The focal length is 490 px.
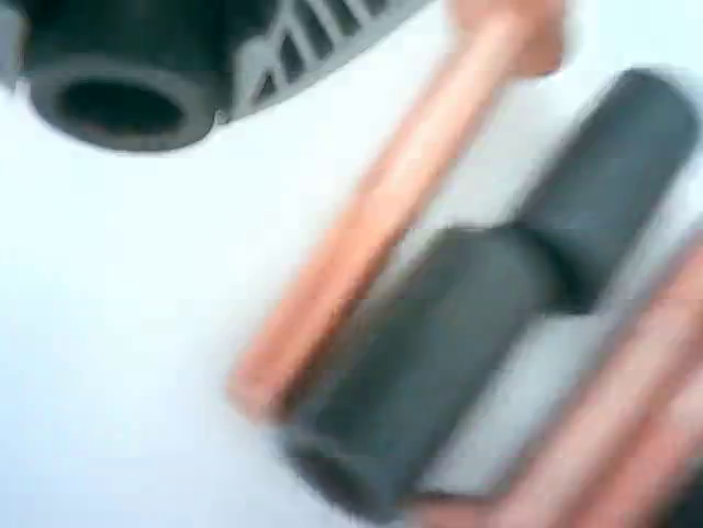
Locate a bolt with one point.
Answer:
(395, 197)

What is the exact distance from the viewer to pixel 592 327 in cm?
16.9

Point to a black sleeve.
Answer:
(120, 94)
